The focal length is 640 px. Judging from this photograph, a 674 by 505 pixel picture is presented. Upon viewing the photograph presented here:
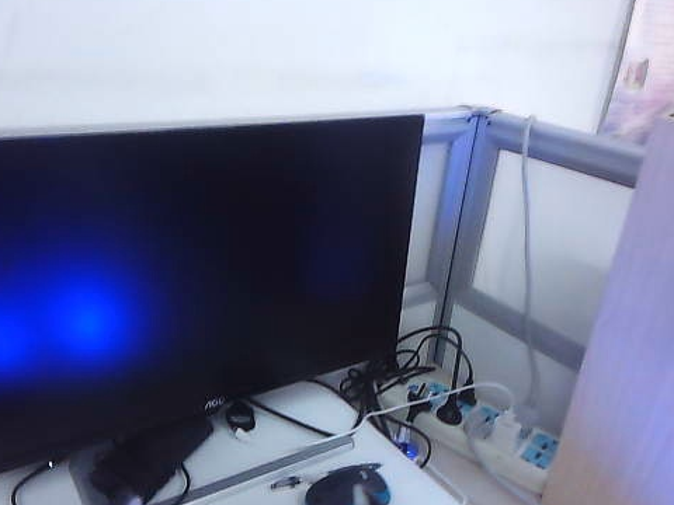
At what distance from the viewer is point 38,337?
22.86 inches

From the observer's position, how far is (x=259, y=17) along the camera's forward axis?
2.469 ft

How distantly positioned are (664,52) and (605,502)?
86.4 cm

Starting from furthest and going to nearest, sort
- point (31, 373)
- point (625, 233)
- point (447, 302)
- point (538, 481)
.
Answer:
1. point (447, 302)
2. point (538, 481)
3. point (625, 233)
4. point (31, 373)

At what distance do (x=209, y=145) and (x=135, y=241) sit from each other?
117 mm

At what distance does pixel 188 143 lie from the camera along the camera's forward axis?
0.595 meters

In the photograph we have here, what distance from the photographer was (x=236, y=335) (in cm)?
71.1

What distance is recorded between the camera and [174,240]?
62.3 centimetres

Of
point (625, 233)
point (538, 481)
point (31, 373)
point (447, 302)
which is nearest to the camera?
point (31, 373)

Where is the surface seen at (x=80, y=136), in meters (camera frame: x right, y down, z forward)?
(-0.220, -0.099, 0.538)

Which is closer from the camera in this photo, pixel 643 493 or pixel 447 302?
pixel 643 493

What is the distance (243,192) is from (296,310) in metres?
0.171

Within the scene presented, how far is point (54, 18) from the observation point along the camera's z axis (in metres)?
0.622

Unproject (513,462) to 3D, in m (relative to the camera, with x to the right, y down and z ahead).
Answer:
(0.237, 0.283, 0.875)

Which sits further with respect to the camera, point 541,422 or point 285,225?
point 541,422

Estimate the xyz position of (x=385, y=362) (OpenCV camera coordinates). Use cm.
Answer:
(7.8, 17.7, 102.9)

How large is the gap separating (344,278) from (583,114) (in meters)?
0.666

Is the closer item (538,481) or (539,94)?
(538,481)

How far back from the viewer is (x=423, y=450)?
0.897 meters

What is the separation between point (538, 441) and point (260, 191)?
537mm

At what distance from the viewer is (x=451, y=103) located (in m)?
0.992

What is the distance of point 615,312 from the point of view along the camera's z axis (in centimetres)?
70.9

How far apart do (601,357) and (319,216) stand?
13.94 inches
